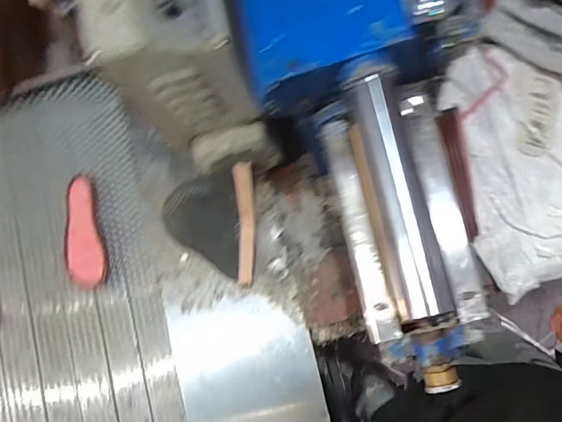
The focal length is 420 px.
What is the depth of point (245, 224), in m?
0.721
